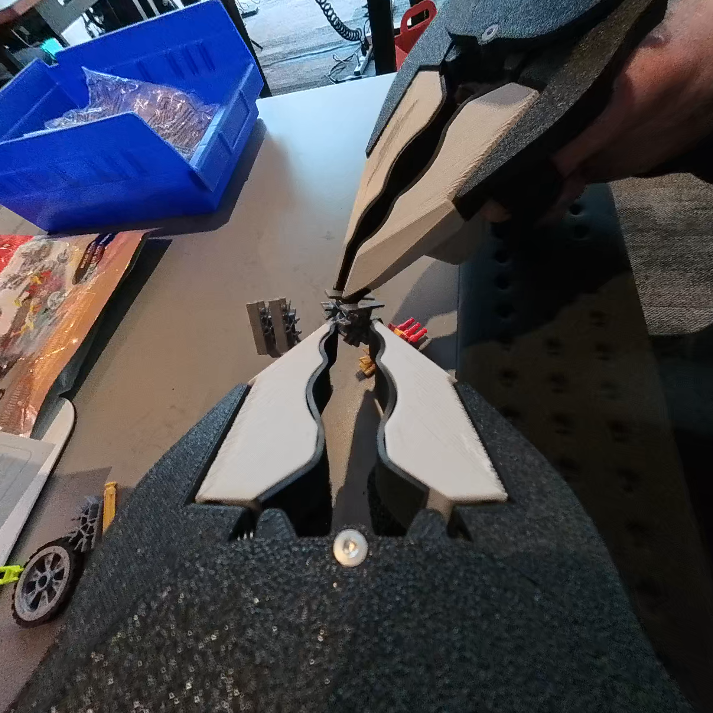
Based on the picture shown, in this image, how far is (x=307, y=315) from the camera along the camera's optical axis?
0.241 meters

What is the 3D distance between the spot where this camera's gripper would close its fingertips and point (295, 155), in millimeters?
295

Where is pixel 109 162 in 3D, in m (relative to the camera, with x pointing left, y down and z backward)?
(0.230, -0.181, -0.279)

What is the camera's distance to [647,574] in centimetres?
12.0

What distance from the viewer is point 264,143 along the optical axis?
37.0 centimetres

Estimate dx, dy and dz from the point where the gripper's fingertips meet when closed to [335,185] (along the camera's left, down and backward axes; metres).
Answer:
(0.022, -0.158, -0.152)

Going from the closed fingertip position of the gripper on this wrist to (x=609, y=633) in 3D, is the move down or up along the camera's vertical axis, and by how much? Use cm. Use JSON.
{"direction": "down", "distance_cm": 5.7}

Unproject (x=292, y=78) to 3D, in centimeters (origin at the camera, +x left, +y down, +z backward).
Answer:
(43.7, -190.3, -205.1)

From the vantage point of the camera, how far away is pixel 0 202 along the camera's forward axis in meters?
0.349

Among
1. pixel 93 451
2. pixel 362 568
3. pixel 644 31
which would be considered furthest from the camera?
pixel 93 451

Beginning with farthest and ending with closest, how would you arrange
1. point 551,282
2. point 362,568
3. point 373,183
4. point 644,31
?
point 551,282 → point 373,183 → point 644,31 → point 362,568

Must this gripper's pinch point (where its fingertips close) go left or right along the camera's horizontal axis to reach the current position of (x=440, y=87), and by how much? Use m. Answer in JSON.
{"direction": "right", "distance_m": 0.035}

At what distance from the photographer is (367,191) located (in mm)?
141

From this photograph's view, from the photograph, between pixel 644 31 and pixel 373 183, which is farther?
pixel 373 183

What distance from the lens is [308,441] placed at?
7.5 cm

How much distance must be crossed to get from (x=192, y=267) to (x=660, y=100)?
0.335 m

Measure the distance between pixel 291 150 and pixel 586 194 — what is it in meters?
0.304

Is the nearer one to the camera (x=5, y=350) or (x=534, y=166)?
(x=534, y=166)

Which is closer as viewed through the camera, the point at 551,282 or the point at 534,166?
the point at 534,166

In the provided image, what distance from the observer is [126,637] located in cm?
4.2

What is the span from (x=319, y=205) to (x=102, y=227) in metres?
0.288

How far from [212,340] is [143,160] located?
0.181 metres

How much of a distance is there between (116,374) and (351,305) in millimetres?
239

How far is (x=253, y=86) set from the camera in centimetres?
35.8

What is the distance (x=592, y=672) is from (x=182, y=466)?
7.9cm

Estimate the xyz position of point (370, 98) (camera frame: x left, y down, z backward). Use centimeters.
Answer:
(-1.7, -31.0, -35.9)

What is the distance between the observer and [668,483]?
0.431 feet
